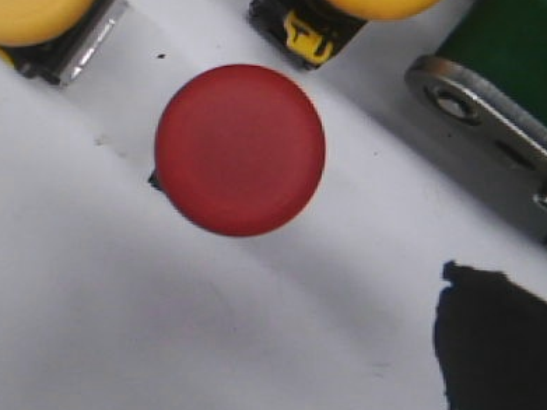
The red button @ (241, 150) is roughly 38 millimetres across.
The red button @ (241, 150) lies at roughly 150 millimetres from the camera.
